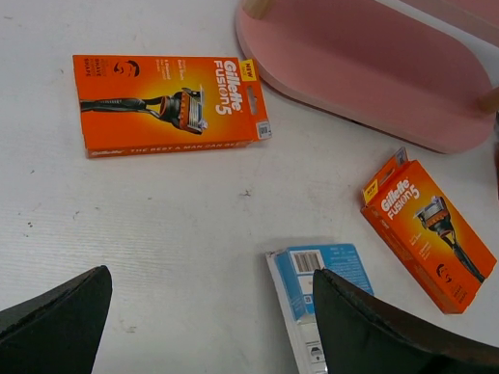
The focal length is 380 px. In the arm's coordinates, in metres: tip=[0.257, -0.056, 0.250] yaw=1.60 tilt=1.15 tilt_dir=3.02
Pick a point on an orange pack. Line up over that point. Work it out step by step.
Orange pack: at (145, 105)
Where the gripper would land: (145, 301)
Error right in the image ~ -0.014 m
Error up in the image ~ 0.192 m
Image right, in the arm's axes = (cos(yaw), sin(yaw)) = (cos(1.60), sin(1.60)) = (-0.029, 1.000)
Image up, in the arm's axes = (-sin(yaw), cos(yaw)) = (-1.000, -0.029)
Move = error right * image right + error up * image up = -0.014 * (-0.029, 1.000) + 0.192 * (-1.000, -0.029) = (-0.192, -0.020) m
New position = tip + move = (0.257, -0.056) + (-0.192, -0.020) = (0.065, -0.076) m
Distance to move = sqrt((-0.192)**2 + (-0.020)**2) = 0.193 m
Lined up before moving (within 0.02 m)? 0.193 >= 0.02, so no
